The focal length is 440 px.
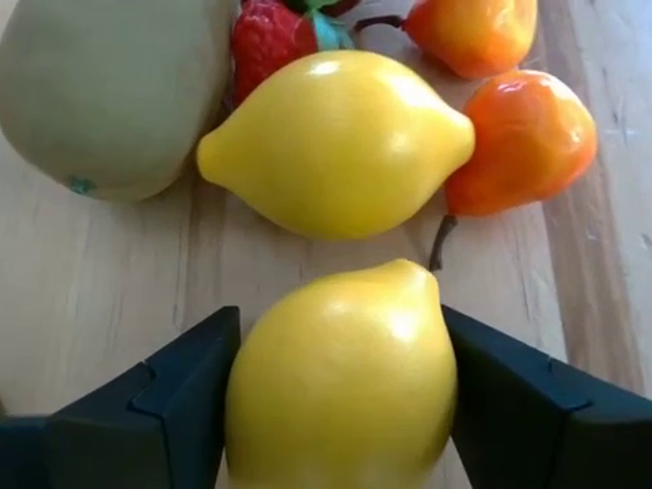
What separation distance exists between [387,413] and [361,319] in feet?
0.050

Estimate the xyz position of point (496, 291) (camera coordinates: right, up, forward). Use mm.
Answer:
(43, -12, 115)

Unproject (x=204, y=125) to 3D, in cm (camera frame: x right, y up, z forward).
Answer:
(-3.0, 2.9, 10.7)

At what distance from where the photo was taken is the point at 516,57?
121 mm

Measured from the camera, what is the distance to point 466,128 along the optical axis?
0.098 metres

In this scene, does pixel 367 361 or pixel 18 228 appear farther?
pixel 18 228

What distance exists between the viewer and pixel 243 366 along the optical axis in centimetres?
7.6

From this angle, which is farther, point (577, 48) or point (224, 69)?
point (577, 48)

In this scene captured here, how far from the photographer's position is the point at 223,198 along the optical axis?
0.408 feet

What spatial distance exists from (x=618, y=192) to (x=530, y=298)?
3.9cm

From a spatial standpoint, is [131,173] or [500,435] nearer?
[500,435]

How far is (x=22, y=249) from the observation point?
0.399 ft

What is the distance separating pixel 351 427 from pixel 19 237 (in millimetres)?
113

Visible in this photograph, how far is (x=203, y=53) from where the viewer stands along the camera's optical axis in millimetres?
102

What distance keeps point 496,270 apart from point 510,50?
5.8cm

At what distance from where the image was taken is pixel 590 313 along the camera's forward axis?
0.113 m

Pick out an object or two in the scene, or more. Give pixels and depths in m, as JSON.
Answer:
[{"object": "strawberry", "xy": [268, 48], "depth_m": 0.108}, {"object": "green-brown fruit", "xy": [113, 87], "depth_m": 0.093}, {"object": "yellow lemon", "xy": [342, 374], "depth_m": 0.070}]

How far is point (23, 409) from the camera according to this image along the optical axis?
10.9cm
